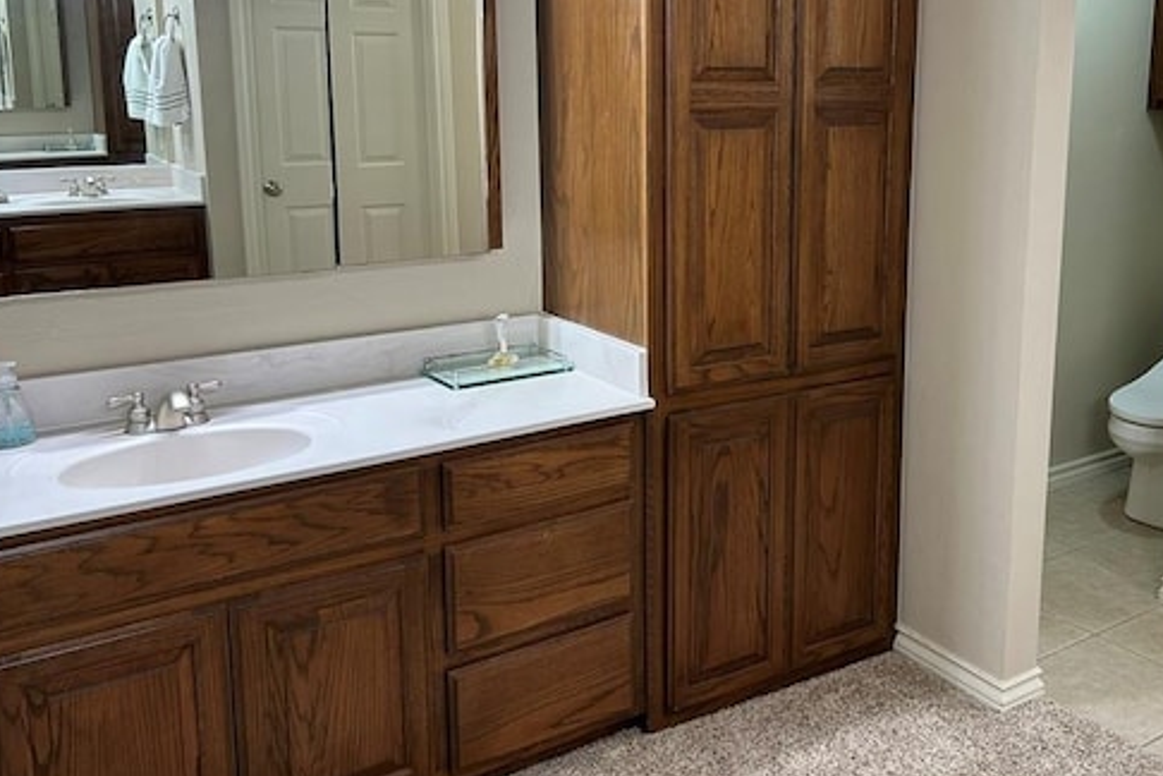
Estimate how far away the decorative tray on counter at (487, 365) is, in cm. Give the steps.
Edge pixels: (424, 376), (565, 357)
Real size ≈ 32.2 cm
Size in pixels = sqrt((565 - 424)^2 + (376 - 357)^2) = 142 px
Focal length ≈ 1160 px
Distance = focal length * real size / size in pixels = 1160 * 32.2 / 142 = 263.0 cm
